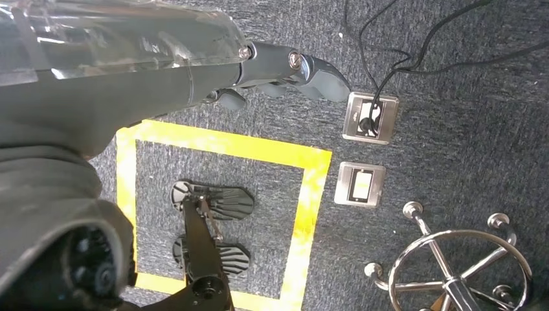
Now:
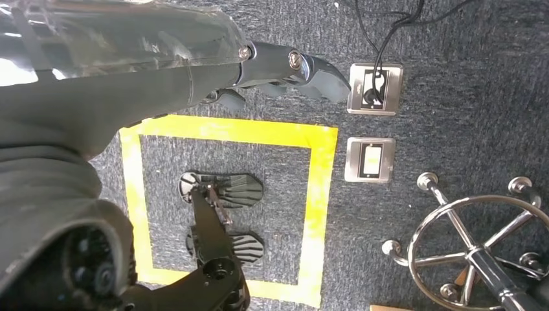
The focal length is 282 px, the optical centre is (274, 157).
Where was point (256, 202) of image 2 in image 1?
[246, 216]
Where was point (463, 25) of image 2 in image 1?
[458, 67]
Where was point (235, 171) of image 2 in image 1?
[228, 184]
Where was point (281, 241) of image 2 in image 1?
[267, 255]
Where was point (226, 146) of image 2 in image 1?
[222, 158]
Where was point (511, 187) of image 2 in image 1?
[490, 222]
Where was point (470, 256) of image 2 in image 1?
[447, 285]
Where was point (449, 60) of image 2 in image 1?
[442, 98]
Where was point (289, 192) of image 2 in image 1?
[279, 208]
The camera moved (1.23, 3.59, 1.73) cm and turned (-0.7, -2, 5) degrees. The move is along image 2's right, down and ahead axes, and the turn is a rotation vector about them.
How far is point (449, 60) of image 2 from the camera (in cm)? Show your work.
Match in image 1: (442, 98)
Lens distortion: small
Corrected for the turn = (442, 98) rotated by (0.7, 2, -5) degrees = (450, 78)
Disparity in y = 78 - 60 = 18 px
Pixels from centre = 78 - 157 = -79 px
Depth = (focal length · move down - pixels from centre · move ahead) / disparity = (282 · 3.59 - (-79) · 1.73) / 18 = (1012.38 - (-136.67)) / 18 = 1149.05 / 18 = 63.8 cm
